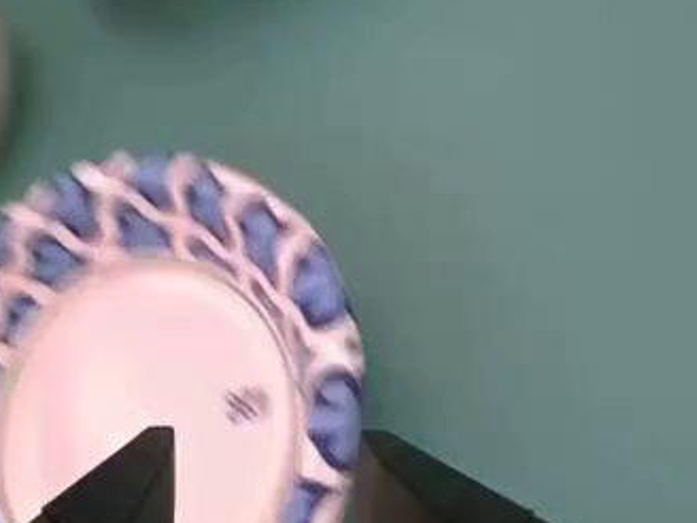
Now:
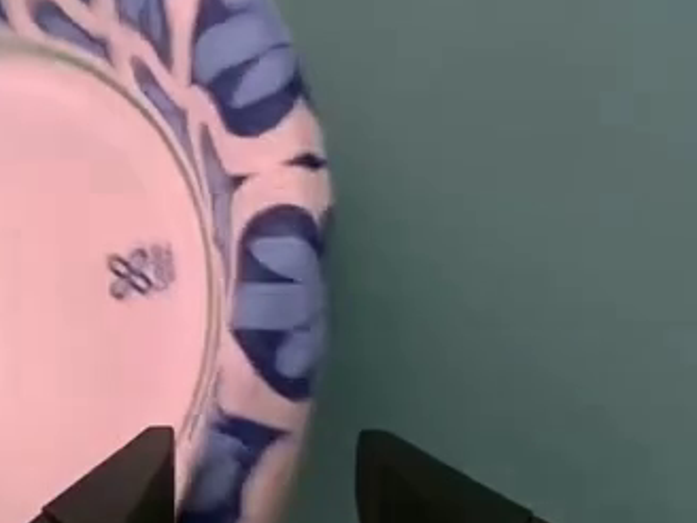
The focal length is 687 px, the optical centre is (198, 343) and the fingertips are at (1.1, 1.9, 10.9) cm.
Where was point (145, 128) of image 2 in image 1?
[256, 318]
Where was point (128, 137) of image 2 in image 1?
[245, 322]
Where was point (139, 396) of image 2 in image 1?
[241, 486]
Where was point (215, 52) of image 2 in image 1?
[303, 285]
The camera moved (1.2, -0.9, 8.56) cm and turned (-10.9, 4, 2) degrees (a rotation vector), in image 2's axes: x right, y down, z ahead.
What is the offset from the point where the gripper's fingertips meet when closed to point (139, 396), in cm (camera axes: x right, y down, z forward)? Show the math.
Same point in image 1: (241, 486)
Lens distortion: small
With the camera's turn undone = (241, 486) rotated by (10.9, -4, -2) degrees = (195, 352)
Parallax in x = 195 - 139 = 56 px
Pixels from centre = 195 - 198 = -3 px
Depth = (focal length * move right - pixels from centre * move ahead) / parallax = (687 * 1.2 - (-3) * 8.56) / 56 = (824.4 - (-25.68)) / 56 = 850.08 / 56 = 15.2 cm
Right of the camera = (x - centre x) * depth / focal length = (139 - 198) * 15.2 / 687 = -1.3 cm
Down from the camera = (y - centre y) * depth / focal length = (396 - 343) * 15.2 / 687 = 1.2 cm
From the fingertips = (right, down, depth) - fingertips = (-1.3, 1.2, 15.2) - (1.1, 1.9, 10.9) = (-2.4, -0.7, 4.3) cm
Would the fingertips close on that exact spot? no
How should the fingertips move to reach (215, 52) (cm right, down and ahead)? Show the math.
Same point in image 1: (303, 285)
Lens distortion: small
With the camera's turn undone = (303, 285) rotated by (10.9, -4, -2) degrees = (253, 148)
Parallax in y = 148 - 52 = 96 px
Pixels from centre = 148 - 343 = -195 px
Depth = (focal length * move down - pixels from centre * move ahead) / parallax = (687 * (-0.9) - (-195) * 8.56) / 96 = (-618.3 - (-1669.2)) / 96 = 1050.9 / 96 = 10.9 cm
Right of the camera = (x - centre x) * depth / focal length = (215 - 198) * 10.9 / 687 = 0.3 cm
Down from the camera = (y - centre y) * depth / focal length = (52 - 343) * 10.9 / 687 = -4.6 cm
From the fingertips = (right, down, depth) - fingertips = (0.3, -4.6, 10.9) - (1.1, 1.9, 10.9) = (-0.8, -6.5, 0.0) cm
Would the fingertips close on that exact spot? no
